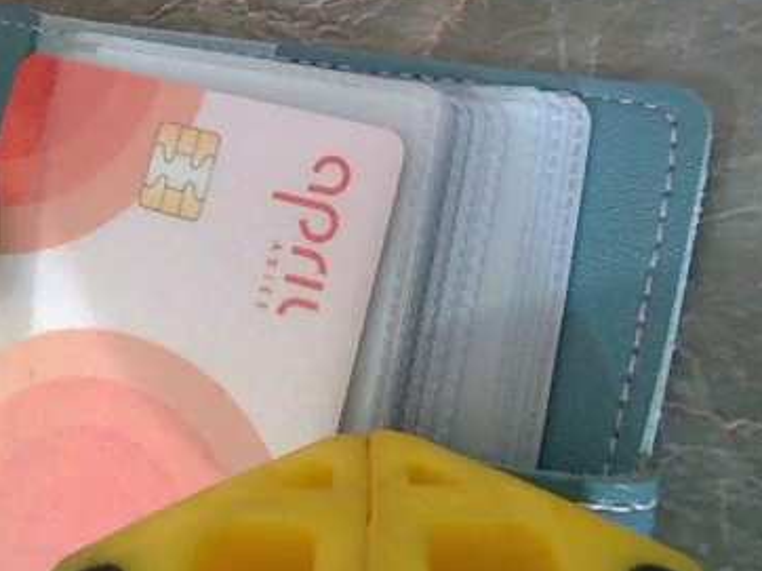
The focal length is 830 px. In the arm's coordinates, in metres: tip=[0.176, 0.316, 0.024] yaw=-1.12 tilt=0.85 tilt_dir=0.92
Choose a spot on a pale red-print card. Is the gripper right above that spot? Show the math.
Pale red-print card: at (163, 340)
Spot straight below the gripper: (419, 469)
Gap right in the picture ≈ -0.025 m
Gap up in the picture ≈ 0.015 m
Picture right, in the arm's axes = (cos(yaw), sin(yaw)) = (cos(-1.12), sin(-1.12)) = (0.436, -0.900)
Picture up, in the arm's axes = (-sin(yaw), cos(yaw)) = (0.900, 0.436)
Move = gap right * picture right + gap up * picture up = -0.025 * (0.436, -0.900) + 0.015 * (0.900, 0.436) = (0.003, 0.029) m
Target = tip + move = (0.176, 0.316) + (0.003, 0.029) = (0.179, 0.345) m
Length of the move = sqrt(0.003^2 + 0.029^2) = 0.029 m
Lined up (within 0.02 m)? 0.029 >= 0.02, so no
